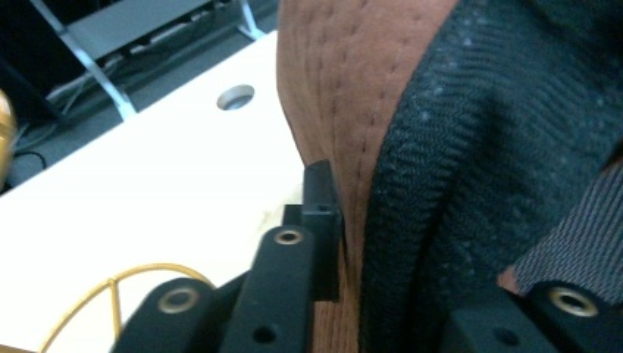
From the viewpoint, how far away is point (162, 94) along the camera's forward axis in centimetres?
153.6

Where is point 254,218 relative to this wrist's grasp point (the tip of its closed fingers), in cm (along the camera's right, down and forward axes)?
(-5.9, 2.9, 16.5)

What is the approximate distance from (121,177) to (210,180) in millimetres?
112

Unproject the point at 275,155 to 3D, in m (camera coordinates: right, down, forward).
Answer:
(-0.036, -0.022, 0.320)

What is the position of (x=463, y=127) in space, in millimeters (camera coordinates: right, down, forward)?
(26, -9, 55)

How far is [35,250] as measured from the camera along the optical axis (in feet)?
1.008

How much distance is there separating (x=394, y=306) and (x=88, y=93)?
203.2cm

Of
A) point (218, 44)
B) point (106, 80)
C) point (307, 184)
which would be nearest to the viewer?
point (307, 184)

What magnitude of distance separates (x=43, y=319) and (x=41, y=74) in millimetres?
1851

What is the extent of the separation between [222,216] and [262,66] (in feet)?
0.750

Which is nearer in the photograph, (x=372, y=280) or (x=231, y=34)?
(x=372, y=280)

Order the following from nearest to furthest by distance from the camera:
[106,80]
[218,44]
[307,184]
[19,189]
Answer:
1. [307,184]
2. [19,189]
3. [106,80]
4. [218,44]

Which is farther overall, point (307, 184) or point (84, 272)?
point (84, 272)

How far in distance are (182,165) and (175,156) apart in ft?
0.064

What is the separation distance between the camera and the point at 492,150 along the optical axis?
0.055 metres

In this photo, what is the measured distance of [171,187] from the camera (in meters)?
0.322

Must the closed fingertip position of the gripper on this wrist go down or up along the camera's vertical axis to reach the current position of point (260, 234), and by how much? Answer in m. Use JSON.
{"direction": "down", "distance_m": 0.041}

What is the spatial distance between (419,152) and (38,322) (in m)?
0.338

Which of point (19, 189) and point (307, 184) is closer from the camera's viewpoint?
point (307, 184)

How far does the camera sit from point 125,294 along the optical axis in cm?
25.6

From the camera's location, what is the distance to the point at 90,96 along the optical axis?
1631mm

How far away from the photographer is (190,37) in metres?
1.841

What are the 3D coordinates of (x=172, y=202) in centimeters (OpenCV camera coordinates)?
(-13.5, 2.5, 31.0)

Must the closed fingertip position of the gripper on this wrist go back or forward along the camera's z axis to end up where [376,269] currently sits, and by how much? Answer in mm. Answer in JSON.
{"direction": "back", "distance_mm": 47}

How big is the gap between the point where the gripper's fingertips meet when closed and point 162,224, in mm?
238

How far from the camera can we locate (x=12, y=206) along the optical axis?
0.354 m

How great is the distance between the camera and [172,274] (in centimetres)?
26.0
